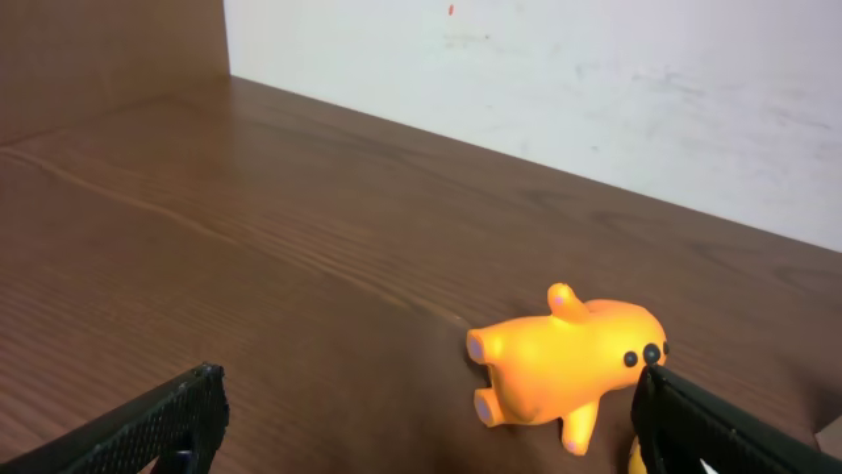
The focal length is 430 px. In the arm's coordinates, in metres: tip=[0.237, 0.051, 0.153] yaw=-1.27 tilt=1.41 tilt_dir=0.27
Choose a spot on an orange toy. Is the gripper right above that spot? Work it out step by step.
Orange toy: at (566, 356)
Spot straight below the gripper: below the picture
Gap right in the picture ≈ 0.101 m
Gap up in the picture ≈ 0.102 m
Picture right, in the arm's axes = (cos(yaw), sin(yaw)) = (cos(-1.27), sin(-1.27)) = (0.296, -0.955)
Picture up, in the arm's axes = (-sin(yaw), cos(yaw)) = (0.955, 0.296)
Move = gap right × picture right + gap up × picture up = 0.101 × (0.296, -0.955) + 0.102 × (0.955, 0.296) = (0.127, -0.066) m
Target = tip + move = (0.237, 0.051) + (0.127, -0.066) = (0.364, -0.015) m
Distance to move = √(0.127² + (-0.066)²) = 0.143 m
Lined up (within 0.02 m)? 0.143 ≥ 0.02, so no
